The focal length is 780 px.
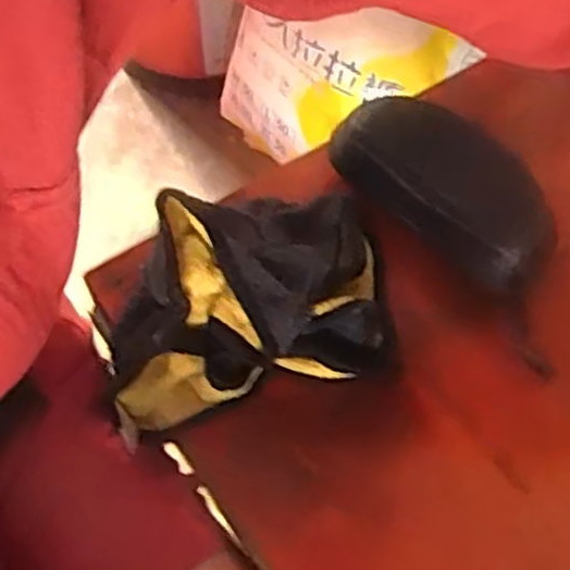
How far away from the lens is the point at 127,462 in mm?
461

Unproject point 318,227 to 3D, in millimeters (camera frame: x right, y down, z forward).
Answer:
(20, -35, 480)

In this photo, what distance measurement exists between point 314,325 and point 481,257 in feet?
0.367

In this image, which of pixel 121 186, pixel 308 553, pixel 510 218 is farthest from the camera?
pixel 121 186

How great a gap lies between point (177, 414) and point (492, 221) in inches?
8.72

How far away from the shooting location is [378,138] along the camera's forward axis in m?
0.501

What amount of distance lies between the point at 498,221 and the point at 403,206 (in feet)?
0.197

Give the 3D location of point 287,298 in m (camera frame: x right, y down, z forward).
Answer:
(0.002, 0.008, 0.435)

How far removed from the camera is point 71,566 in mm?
421

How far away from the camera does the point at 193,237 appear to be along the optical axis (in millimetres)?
441

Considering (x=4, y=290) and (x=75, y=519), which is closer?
(x=4, y=290)

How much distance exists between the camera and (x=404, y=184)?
19.43 inches

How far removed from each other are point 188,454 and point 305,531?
90 mm

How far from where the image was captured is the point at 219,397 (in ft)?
1.460

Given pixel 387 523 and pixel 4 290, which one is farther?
pixel 387 523

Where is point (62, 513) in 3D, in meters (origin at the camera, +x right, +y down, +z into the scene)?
(-0.125, 0.129, 0.434)

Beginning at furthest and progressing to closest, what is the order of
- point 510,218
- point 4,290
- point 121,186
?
point 121,186
point 510,218
point 4,290

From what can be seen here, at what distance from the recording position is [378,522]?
434mm

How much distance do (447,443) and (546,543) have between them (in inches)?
3.01

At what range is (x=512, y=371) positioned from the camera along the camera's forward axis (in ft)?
1.536

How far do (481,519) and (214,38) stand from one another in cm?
87.6

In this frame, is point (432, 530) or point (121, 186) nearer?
point (432, 530)

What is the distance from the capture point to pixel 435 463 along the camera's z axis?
1.478 feet
